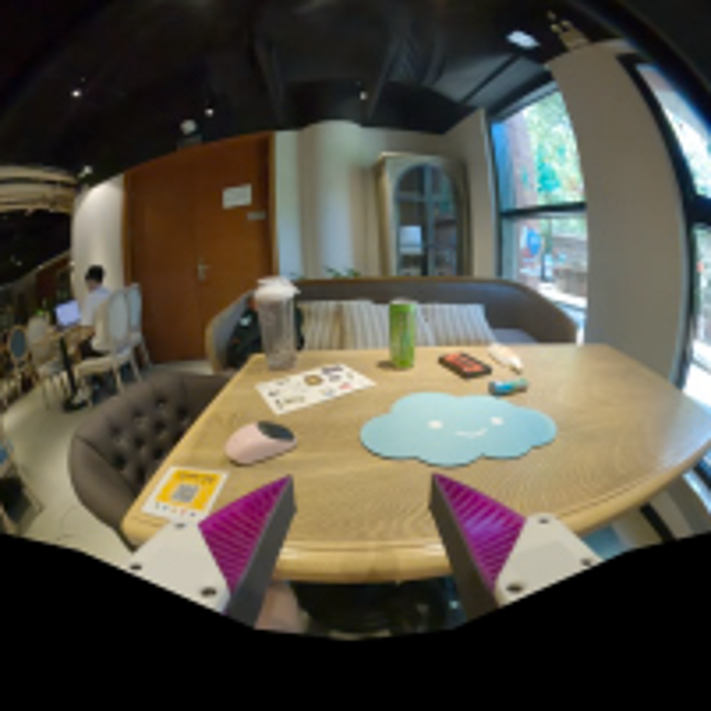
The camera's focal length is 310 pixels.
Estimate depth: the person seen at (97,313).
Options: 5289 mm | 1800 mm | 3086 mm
1800 mm
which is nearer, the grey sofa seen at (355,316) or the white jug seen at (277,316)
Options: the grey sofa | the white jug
the white jug
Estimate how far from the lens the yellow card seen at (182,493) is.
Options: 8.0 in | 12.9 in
12.9 in
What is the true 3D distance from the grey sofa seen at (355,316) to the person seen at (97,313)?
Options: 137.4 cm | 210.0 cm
210.0 cm
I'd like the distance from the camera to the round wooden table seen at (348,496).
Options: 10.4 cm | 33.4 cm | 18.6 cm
33.4 cm
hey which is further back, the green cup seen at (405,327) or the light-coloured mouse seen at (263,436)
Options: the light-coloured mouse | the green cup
the green cup
